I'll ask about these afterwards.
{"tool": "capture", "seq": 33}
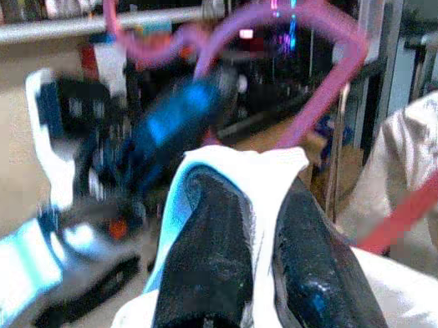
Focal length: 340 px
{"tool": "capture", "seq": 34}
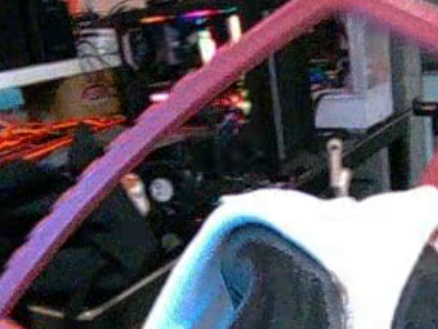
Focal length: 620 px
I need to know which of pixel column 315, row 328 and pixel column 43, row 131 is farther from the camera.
Pixel column 43, row 131
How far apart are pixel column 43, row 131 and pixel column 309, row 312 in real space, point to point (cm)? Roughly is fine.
Roughly 105 centimetres
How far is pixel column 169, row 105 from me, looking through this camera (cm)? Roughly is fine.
Roughly 19 centimetres
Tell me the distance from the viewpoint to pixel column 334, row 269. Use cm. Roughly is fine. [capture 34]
Roughly 8 centimetres
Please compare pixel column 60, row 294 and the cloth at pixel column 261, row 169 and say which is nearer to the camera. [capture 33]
The cloth at pixel column 261, row 169
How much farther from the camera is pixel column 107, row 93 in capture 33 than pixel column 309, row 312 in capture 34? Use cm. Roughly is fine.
15 centimetres
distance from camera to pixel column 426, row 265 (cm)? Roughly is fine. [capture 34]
Roughly 7 centimetres
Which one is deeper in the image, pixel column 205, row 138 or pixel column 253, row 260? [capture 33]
Pixel column 205, row 138
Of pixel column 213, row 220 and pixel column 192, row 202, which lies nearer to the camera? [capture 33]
Pixel column 213, row 220
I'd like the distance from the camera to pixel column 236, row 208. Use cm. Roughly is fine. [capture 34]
Roughly 9 centimetres
